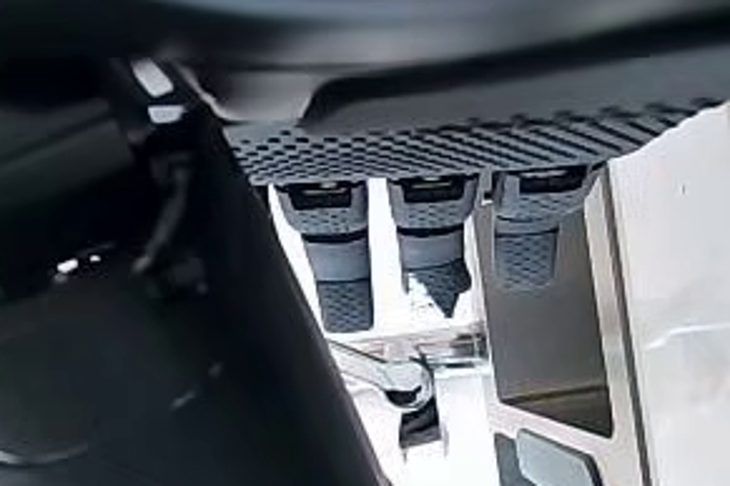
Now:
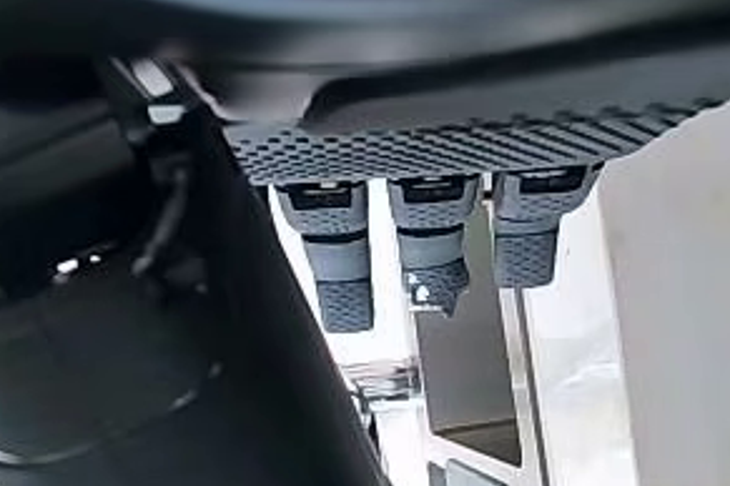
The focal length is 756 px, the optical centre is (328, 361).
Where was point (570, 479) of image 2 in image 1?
[672, 452]
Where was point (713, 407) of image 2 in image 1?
out of view
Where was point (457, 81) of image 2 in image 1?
on the gripper
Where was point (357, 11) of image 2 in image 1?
on the gripper
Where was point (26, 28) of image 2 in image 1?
on the gripper
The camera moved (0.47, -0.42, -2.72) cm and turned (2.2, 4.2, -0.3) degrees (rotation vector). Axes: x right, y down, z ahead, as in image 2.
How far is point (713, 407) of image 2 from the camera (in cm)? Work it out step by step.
In image 1: out of view, so can't triangulate
Depth by eye ≈ 21.4 cm
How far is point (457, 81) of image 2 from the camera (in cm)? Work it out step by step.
In image 1: it moves with the camera, so can't triangulate
Depth by eye ≈ 5.7 cm
